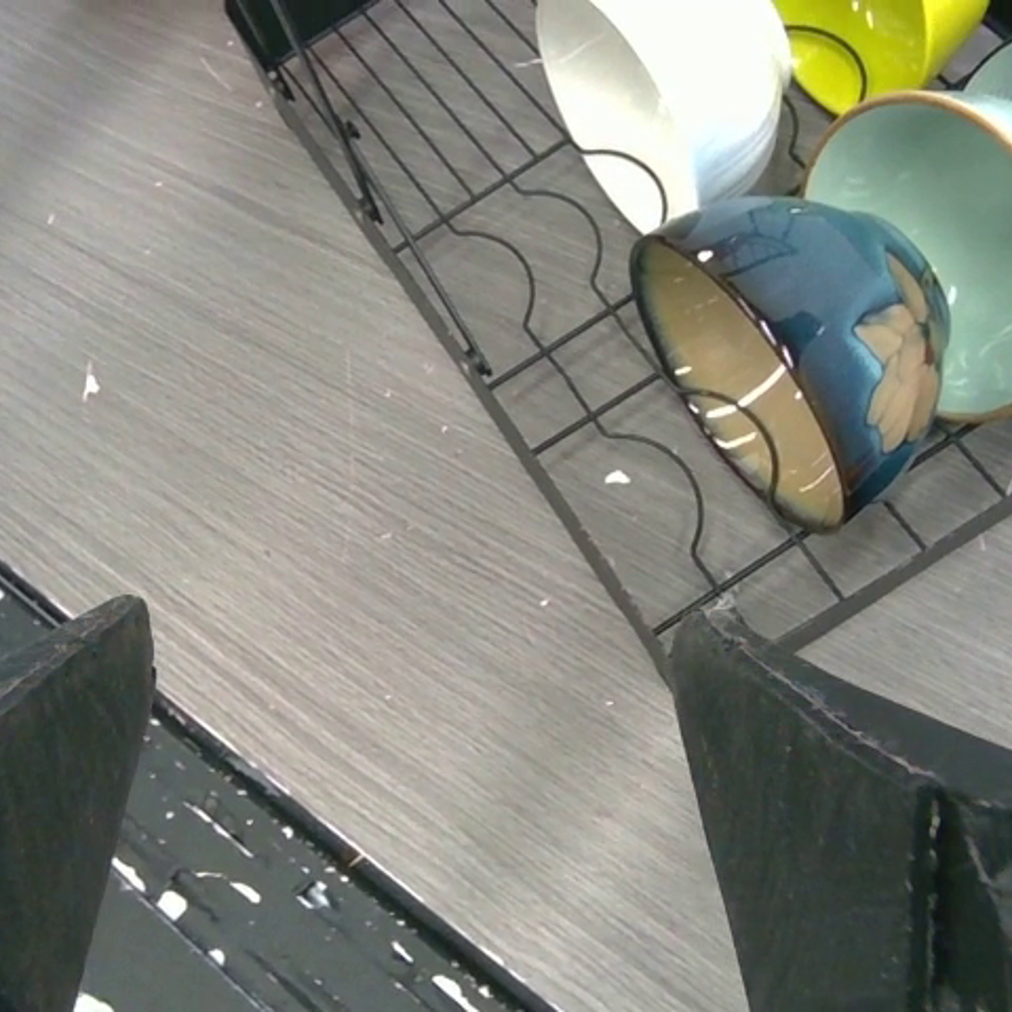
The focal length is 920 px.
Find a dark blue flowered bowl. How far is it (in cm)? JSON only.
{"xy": [789, 289], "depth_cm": 26.8}
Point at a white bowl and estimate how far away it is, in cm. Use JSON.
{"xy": [665, 68], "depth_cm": 31.6}
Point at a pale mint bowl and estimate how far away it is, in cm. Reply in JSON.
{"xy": [949, 163], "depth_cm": 30.3}
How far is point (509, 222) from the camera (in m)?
0.442
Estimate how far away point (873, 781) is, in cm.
8.3
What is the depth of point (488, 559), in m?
0.400
